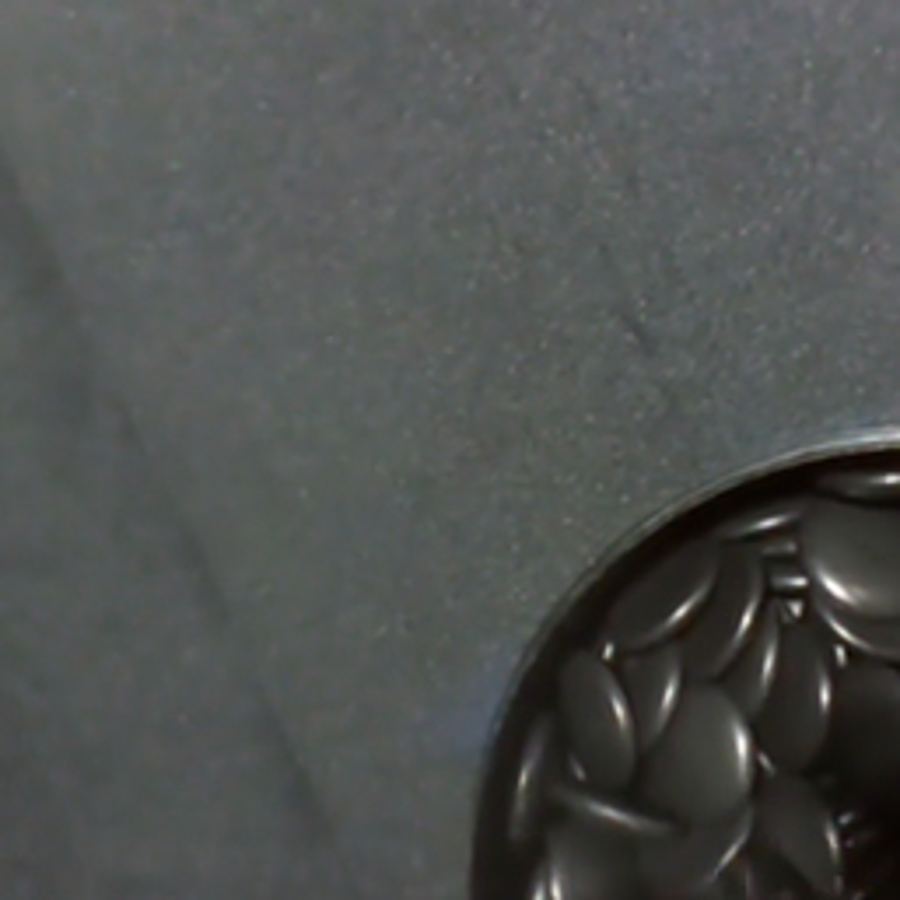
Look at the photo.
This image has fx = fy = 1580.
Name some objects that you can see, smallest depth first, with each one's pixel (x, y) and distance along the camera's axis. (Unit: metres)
1. black go stone: [793, 719]; 0.228 m
2. black go stone: [733, 611]; 0.230 m
3. black go stone: [702, 768]; 0.230 m
4. black go stone: [674, 593]; 0.231 m
5. black go stone: [653, 681]; 0.231 m
6. black go stone: [593, 709]; 0.232 m
7. black go stone: [541, 754]; 0.233 m
8. black go stone: [579, 803]; 0.233 m

